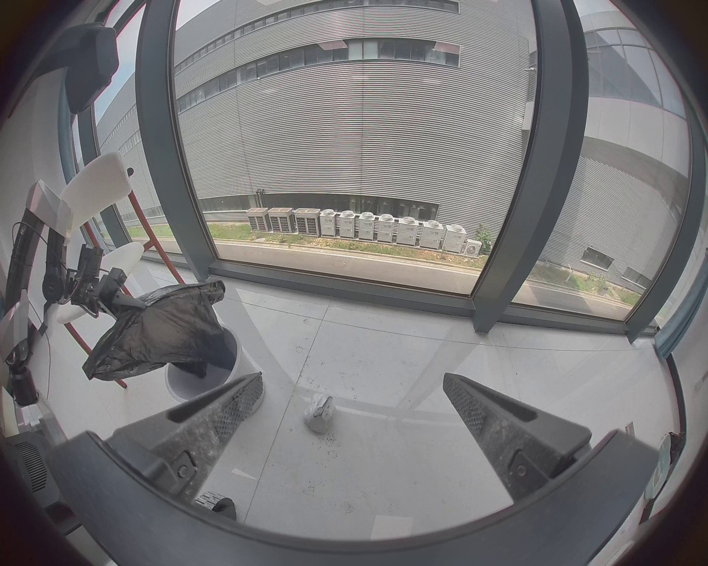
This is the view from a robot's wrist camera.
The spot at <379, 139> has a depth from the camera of 51.0cm.
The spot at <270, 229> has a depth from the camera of 81.9cm.
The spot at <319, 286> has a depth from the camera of 86.1cm.
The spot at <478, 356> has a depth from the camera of 63.5cm.
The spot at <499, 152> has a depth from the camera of 42.9cm.
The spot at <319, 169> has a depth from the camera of 61.2cm.
